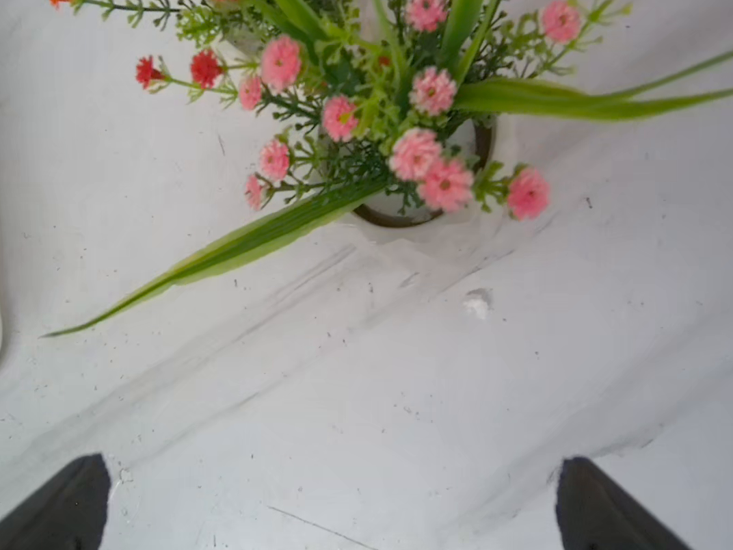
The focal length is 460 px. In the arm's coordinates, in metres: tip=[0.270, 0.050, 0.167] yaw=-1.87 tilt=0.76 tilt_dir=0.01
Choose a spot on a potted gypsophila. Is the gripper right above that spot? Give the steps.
Potted gypsophila: at (373, 105)
Where the gripper would land: (414, 401)
Gap right in the image ≈ 0.009 m (measured in the arm's xy plane; from this camera angle, the point appears left of the landing spot)
Gap up in the image ≈ 0.078 m
Image right, in the arm's axes = (cos(yaw), sin(yaw)) = (cos(-1.87), sin(-1.87)) = (-0.295, -0.956)
Image up, in the arm's axes = (-sin(yaw), cos(yaw)) = (0.956, -0.295)
Move = gap right * image right + gap up * image up = 0.009 * (-0.295, -0.956) + 0.078 * (0.956, -0.295) = (0.072, -0.032) m
New position = tip + move = (0.270, 0.050) + (0.072, -0.032) = (0.342, 0.018) m
Distance to move = sqrt(0.072^2 + (-0.032)^2) = 0.079 m
Lined up (within 0.02 m)? 0.079 >= 0.02, so no
